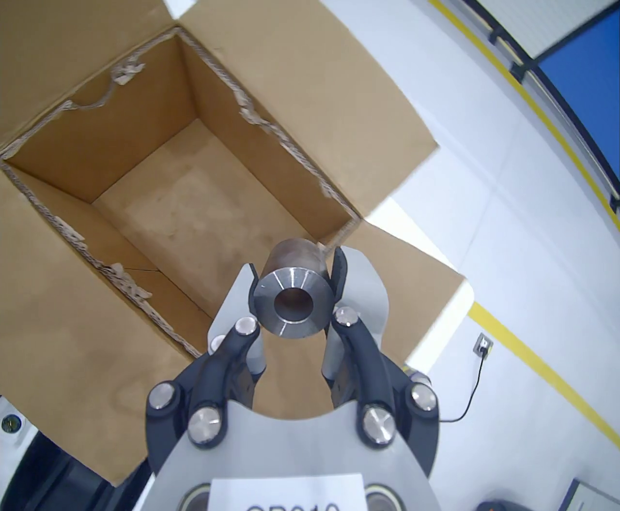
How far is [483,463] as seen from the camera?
46.27 inches

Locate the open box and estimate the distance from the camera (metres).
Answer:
[52, 151], 0.239 metres

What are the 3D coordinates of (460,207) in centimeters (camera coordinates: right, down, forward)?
(89.0, -27.8, 122.4)

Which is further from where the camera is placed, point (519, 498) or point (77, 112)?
point (519, 498)

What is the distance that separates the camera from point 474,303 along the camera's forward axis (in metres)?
1.20

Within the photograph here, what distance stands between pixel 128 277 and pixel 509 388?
183.8 cm

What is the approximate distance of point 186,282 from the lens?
37.4 cm

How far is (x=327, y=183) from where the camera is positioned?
27.2 cm

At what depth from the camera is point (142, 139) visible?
13.03 inches

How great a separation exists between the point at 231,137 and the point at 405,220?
362 mm

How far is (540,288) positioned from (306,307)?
6.388 feet

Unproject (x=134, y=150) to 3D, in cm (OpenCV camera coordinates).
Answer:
(-24.1, -16.2, 33.8)

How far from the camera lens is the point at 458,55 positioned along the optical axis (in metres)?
1.34

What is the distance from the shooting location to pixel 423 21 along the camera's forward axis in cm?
130.5

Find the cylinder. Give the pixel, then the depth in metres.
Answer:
[293, 301], 0.110 metres

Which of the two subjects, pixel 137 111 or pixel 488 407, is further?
pixel 488 407

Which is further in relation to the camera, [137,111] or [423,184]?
[423,184]

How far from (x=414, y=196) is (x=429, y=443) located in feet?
4.21

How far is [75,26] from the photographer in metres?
0.18
